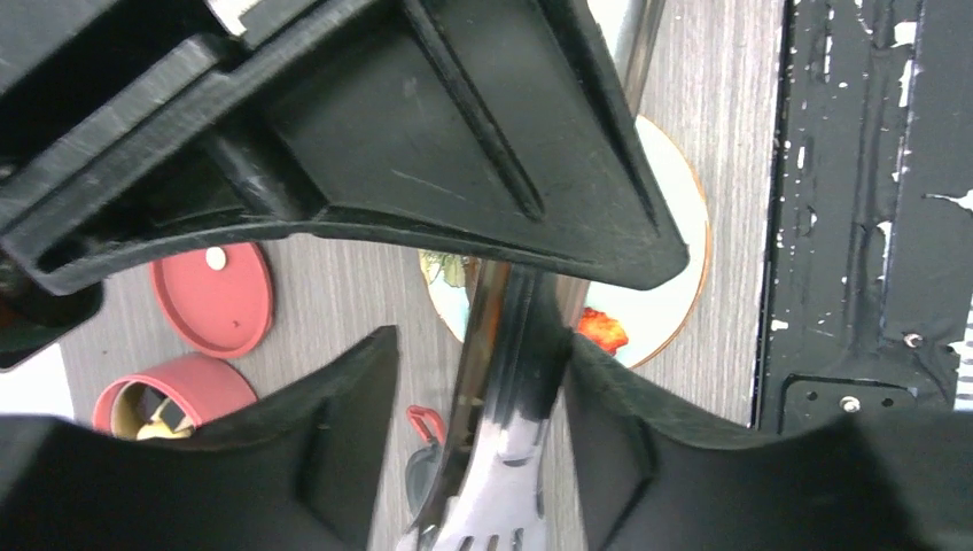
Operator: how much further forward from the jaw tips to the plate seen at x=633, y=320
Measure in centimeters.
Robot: 11.3 cm
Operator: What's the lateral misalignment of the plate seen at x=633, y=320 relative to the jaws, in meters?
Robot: Right: 0.103 m
